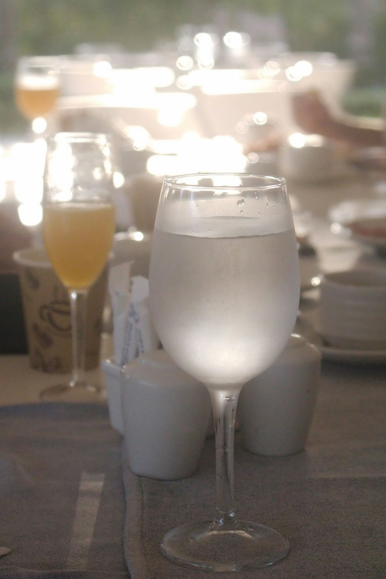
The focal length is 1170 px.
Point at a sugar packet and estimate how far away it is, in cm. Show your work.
Location: (131, 314)
Opposite edges: (125, 262), (135, 357)
Apparent span = √((135 - 125)² + (357 - 262)²) = 96 px
True span ≈ 5.9 cm
Distance = focal length · true span / apparent span = 1170 · 5.9 / 96 = 71.9 cm
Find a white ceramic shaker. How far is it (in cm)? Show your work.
Location: (163, 417)
Opposite edges: (153, 351), (172, 479)
Apparent span = √((172 - 153)² + (479 - 351)²) = 129 px
True span ≈ 7.2 cm
Distance = focal length · true span / apparent span = 1170 · 7.2 / 129 = 65.3 cm
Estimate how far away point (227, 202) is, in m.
0.56
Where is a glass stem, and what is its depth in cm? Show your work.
Location: (224, 454)
Opposite edges: (224, 530), (226, 388)
Apparent span = √((226 - 224)² + (530 - 388)²) = 142 px
True span ≈ 7.1 cm
Distance = focal length · true span / apparent span = 1170 · 7.1 / 142 = 58.5 cm
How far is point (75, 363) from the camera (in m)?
0.81
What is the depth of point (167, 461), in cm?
65.1
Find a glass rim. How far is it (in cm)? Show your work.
Location: (224, 186)
Opposite edges: (163, 181), (285, 181)
Apparent span = 285 - 163 = 122 px
True span ≈ 6.1 cm
Distance = focal length · true span / apparent span = 1170 · 6.1 / 122 = 58.5 cm
